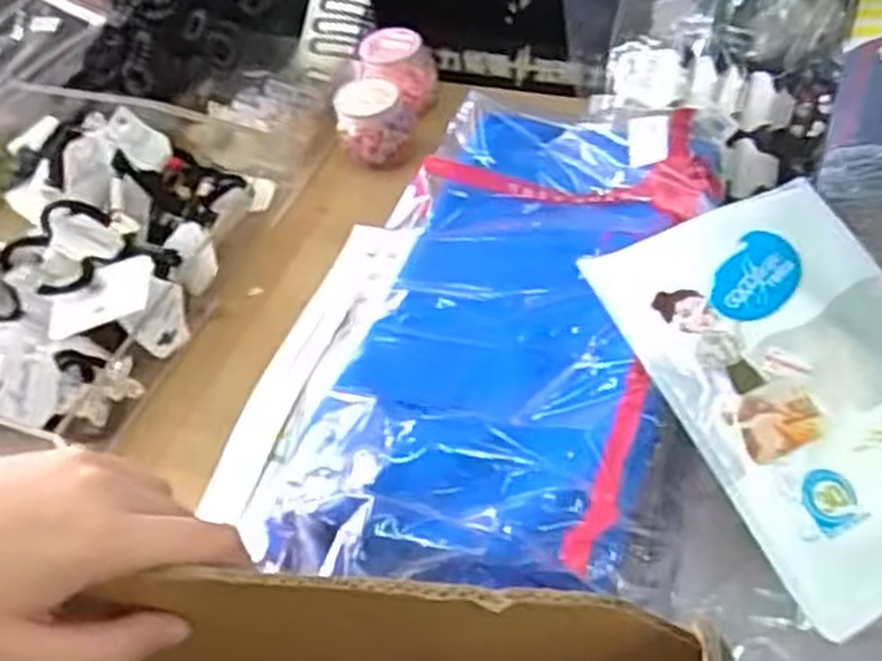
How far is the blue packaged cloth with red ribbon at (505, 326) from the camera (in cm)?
51.0
